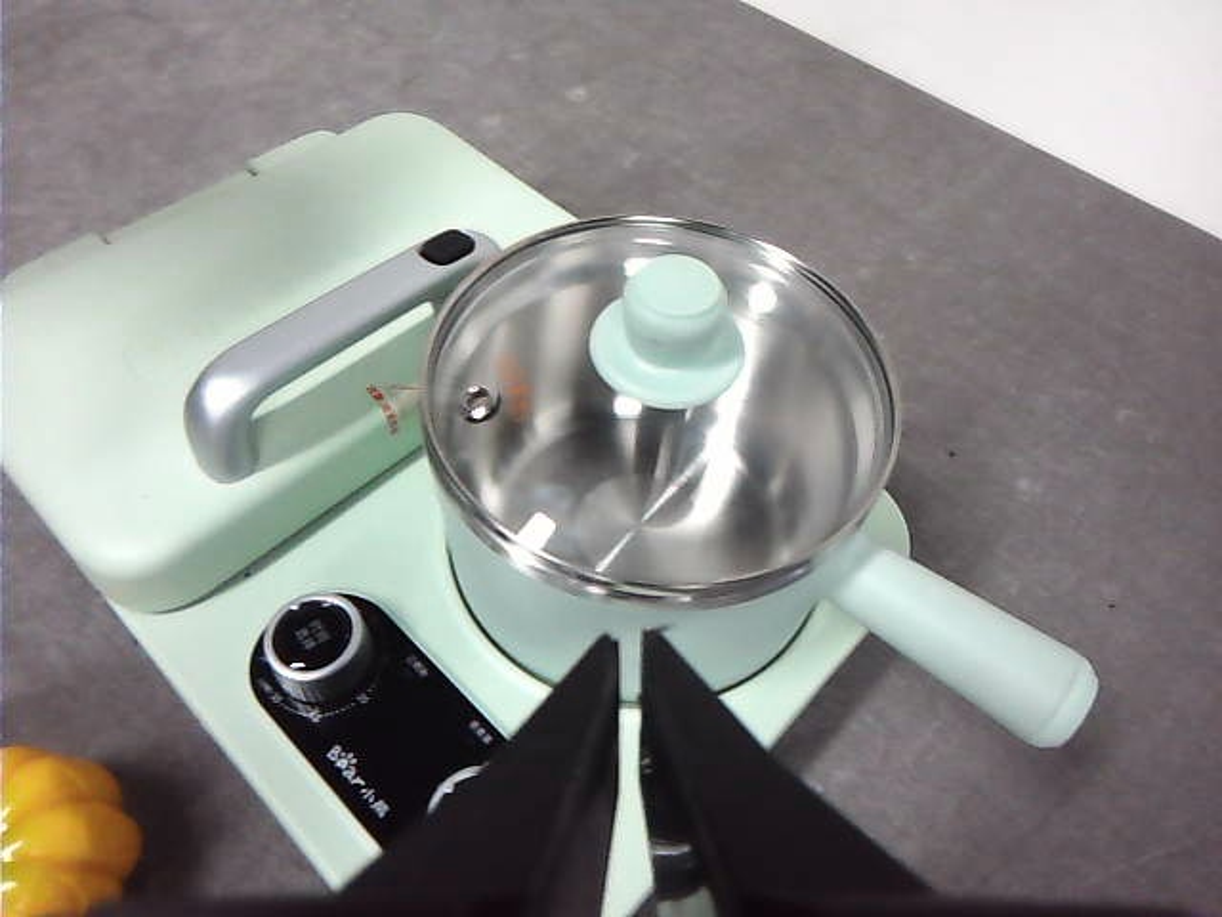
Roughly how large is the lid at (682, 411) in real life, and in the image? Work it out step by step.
Actual span ~ 15.3 cm
Opposite edges: (427, 385), (894, 434)
Apparent span = sqrt((894 - 427)**2 + (434 - 385)**2) = 470 px
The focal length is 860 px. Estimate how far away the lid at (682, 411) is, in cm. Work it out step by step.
Depth = focal length * actual span / apparent span = 860 * 15.3 / 470 = 28.0 cm
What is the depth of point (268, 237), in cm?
39.6
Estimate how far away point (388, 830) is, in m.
0.279
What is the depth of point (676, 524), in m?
0.348
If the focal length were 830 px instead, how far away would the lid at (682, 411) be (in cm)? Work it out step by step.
Depth = focal length * actual span / apparent span = 830 * 15.3 / 470 = 27.0 cm
